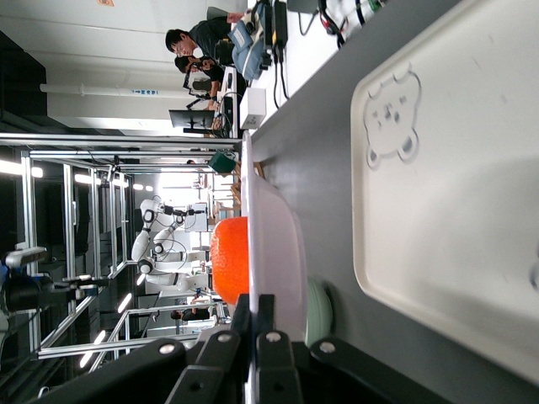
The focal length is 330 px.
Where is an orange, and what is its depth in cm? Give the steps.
Position in the image: (231, 260)
Edge pixels: (227, 218), (231, 304)
Size in pixels = √((231 − 227)² + (304 − 218)²) = 86 px
Physical size ≈ 5.9 cm
Depth = focal length × physical size / size in pixels = 330 × 5.9 / 86 = 22.6 cm
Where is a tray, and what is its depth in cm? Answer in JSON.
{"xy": [454, 211], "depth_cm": 27.5}
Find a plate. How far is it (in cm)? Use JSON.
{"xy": [274, 244], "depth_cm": 17.7}
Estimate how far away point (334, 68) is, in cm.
52.8
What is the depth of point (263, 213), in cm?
18.3
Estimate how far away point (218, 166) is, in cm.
112.1
